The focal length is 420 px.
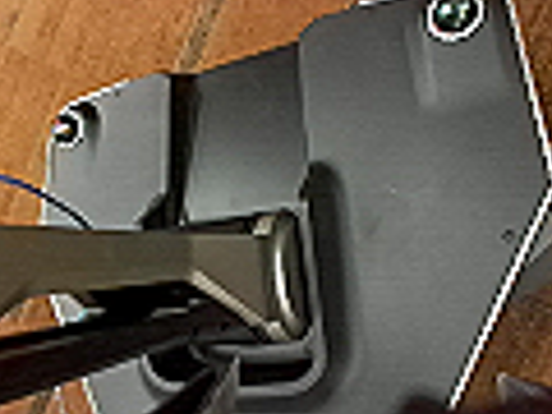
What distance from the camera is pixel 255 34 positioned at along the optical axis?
805 mm

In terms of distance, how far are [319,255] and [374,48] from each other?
22.4cm

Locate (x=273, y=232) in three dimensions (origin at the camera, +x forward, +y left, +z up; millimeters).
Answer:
(382, 1, -23)

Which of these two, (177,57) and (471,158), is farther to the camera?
(177,57)

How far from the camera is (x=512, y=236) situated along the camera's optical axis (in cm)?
34.8

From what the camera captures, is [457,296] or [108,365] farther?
[457,296]

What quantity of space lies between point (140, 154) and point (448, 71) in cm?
38.4

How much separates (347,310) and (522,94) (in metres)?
0.256

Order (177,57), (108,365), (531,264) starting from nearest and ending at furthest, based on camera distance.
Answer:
(108,365)
(531,264)
(177,57)

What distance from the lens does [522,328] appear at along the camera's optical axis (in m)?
0.581

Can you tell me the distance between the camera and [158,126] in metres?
0.549

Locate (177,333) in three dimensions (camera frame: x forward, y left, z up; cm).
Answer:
(33.9, 7.8, -10.1)

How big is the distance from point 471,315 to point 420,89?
0.218 metres

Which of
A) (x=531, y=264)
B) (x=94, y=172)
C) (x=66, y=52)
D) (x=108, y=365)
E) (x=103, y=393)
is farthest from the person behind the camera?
(x=66, y=52)

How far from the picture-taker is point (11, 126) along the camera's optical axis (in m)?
1.095

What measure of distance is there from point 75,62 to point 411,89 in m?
0.887

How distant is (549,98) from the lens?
0.584m

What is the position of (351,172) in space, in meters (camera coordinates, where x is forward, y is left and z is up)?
(0.412, -0.076, 0.035)

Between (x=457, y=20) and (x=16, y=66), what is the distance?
111.6cm

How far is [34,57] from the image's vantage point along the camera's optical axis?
1.078 m

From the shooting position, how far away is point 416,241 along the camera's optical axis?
37.6cm

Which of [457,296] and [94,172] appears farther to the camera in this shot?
[94,172]

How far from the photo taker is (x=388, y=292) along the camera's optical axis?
376 mm
